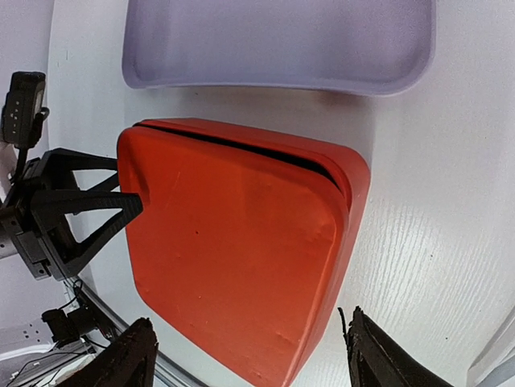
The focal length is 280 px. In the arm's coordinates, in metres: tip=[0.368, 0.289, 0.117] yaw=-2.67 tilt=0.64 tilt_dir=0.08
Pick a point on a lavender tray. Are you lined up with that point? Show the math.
Lavender tray: at (273, 40)
Spot straight below the gripper: (306, 277)
Error right in the picture ≈ -0.053 m
Error up in the picture ≈ 0.140 m
Picture right, in the arm's axes = (cos(yaw), sin(yaw)) = (cos(-2.67), sin(-2.67)) = (-0.891, -0.454)
Picture up, in the arm's axes = (-sin(yaw), cos(yaw)) = (0.454, -0.891)
Move = error right × picture right + error up × picture up = -0.053 × (-0.891, -0.454) + 0.140 × (0.454, -0.891) = (0.111, -0.101) m
Target = tip + move = (0.368, 0.289) + (0.111, -0.101) = (0.479, 0.188) m
Distance to move = √(0.111² + (-0.101)²) = 0.150 m
Lined up (within 0.02 m)? 0.150 ≥ 0.02, so no
